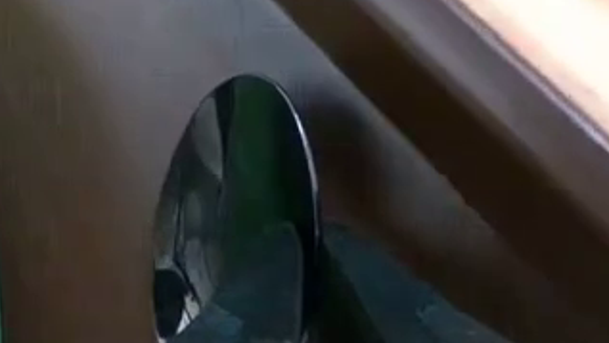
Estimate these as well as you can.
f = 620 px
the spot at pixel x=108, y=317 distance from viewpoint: 14 cm
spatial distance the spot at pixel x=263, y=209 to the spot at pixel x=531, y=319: 5 cm
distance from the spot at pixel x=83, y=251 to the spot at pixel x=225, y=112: 5 cm
